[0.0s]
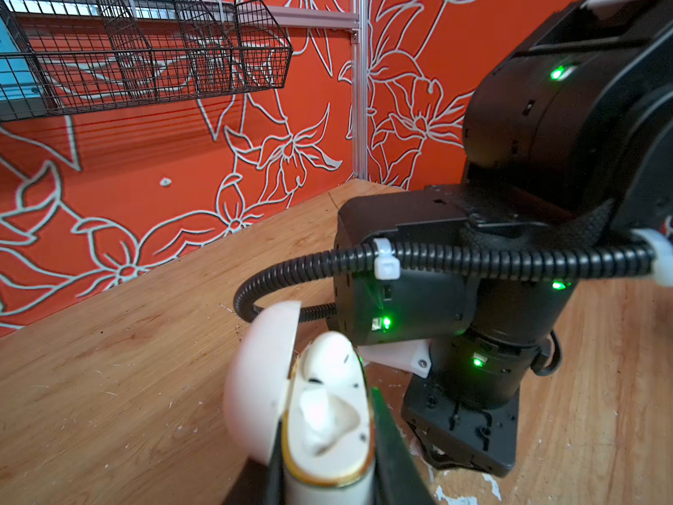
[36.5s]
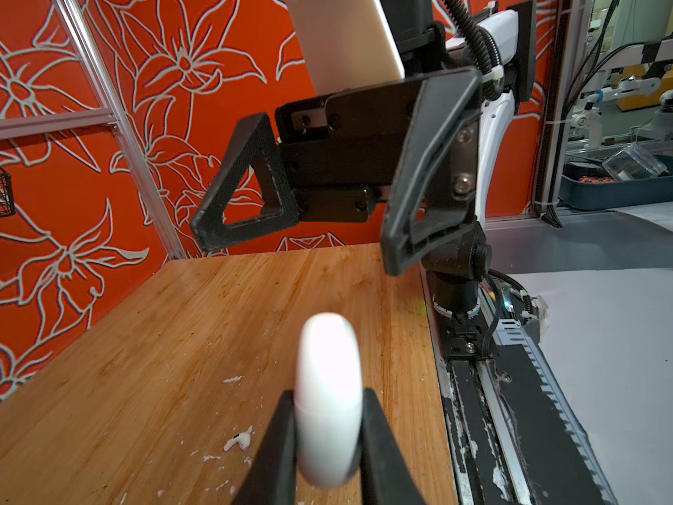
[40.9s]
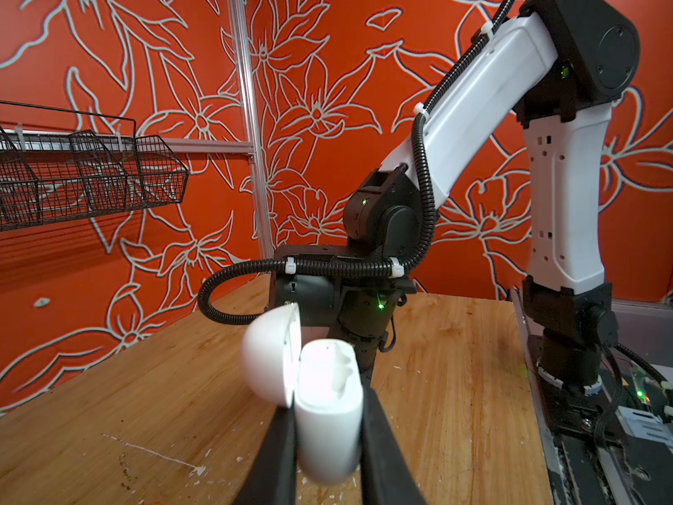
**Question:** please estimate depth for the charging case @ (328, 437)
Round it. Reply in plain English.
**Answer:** It's about 3 inches away.

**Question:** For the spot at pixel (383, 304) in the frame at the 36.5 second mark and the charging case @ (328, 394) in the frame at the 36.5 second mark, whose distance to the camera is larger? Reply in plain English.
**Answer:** Looks like the spot at pixel (383, 304) in the frame at the 36.5 second mark.

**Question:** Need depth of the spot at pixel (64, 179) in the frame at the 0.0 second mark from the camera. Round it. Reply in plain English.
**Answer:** I'd estimate 17 inches.

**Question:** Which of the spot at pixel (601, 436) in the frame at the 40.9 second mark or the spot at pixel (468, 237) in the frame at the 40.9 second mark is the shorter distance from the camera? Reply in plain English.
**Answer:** The closer one is the spot at pixel (601, 436) in the frame at the 40.9 second mark.

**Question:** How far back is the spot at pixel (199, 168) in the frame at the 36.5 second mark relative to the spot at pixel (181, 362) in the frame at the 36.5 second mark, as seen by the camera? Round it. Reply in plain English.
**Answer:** Something like 11 inches.

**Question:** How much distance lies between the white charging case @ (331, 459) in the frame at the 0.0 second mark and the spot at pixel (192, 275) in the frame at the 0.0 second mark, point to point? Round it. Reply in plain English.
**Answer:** Looks like 20 inches.

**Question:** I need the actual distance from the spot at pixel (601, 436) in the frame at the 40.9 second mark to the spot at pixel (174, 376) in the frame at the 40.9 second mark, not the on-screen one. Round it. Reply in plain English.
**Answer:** roughly 23 inches

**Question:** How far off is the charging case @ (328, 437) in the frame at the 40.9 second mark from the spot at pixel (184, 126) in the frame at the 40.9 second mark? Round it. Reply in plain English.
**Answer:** Around 32 inches, point to point.

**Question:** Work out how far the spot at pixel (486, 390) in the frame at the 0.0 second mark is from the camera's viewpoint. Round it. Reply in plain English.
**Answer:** It's about 7 inches away.

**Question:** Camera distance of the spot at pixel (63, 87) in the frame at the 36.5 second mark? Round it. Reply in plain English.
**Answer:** Approximately 24 inches.

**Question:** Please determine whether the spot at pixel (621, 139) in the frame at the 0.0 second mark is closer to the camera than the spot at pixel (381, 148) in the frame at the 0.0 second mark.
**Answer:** yes

